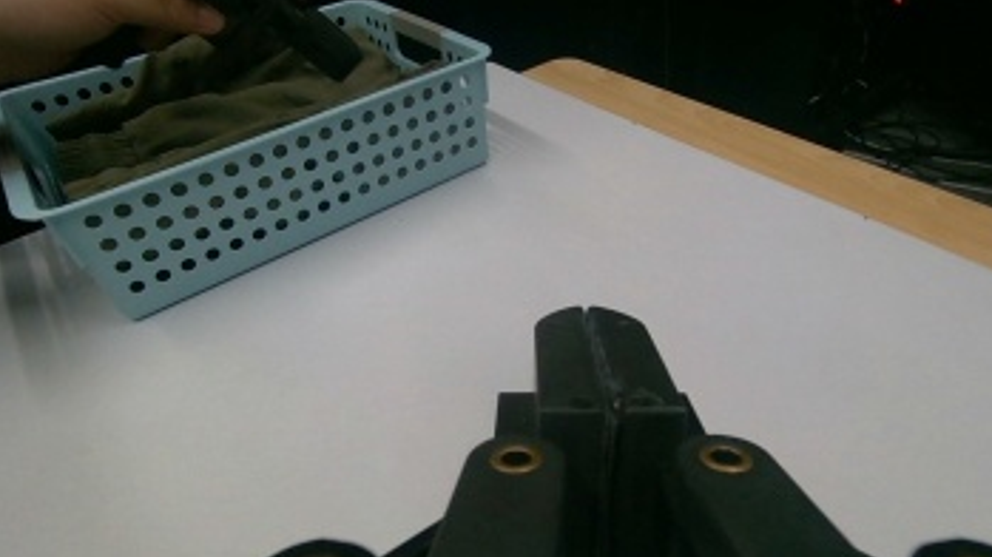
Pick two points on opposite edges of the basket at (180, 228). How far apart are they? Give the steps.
Actual size ≈ 27.8 cm
Edges: (18, 218), (483, 95)
Size in pixels = √((483 - 18)² + (218 - 95)²) = 481 px
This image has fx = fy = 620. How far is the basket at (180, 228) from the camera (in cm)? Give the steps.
Depth = focal length × actual size / size in pixels = 620 × 27.8 / 481 = 35.8 cm
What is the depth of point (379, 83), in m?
0.48
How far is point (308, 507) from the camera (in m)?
0.27
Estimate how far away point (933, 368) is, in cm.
30.3
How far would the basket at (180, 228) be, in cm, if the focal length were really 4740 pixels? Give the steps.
Depth = focal length × actual size / size in pixels = 4740 × 27.8 / 481 = 274.0 cm
